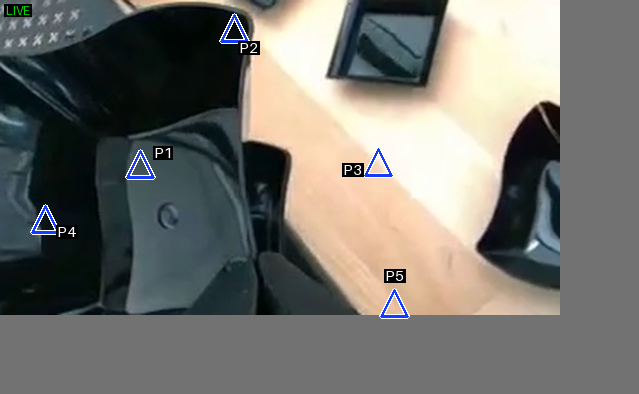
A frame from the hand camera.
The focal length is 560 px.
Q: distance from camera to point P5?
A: 32.1 centimetres
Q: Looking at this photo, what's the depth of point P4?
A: 14.8 centimetres
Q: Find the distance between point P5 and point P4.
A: 22.5 centimetres
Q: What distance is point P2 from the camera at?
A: 14.1 centimetres
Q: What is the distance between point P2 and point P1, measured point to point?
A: 4.6 centimetres
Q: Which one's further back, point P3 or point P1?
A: point P3
